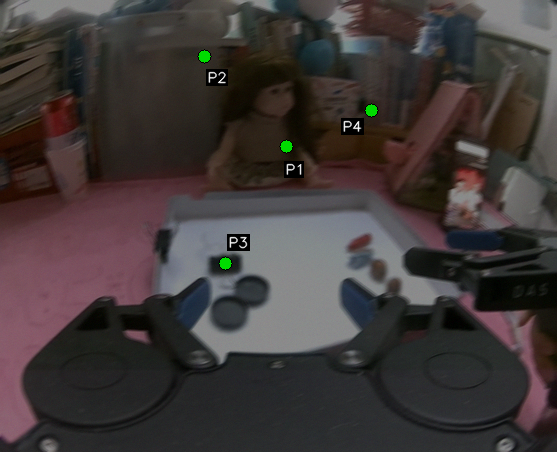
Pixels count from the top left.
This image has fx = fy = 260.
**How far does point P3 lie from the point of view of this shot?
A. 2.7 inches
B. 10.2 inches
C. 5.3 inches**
B

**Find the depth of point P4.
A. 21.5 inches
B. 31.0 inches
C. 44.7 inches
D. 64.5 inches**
A

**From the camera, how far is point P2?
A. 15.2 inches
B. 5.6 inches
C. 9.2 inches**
A

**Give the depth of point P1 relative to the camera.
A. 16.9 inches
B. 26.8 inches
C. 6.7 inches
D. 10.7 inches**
A

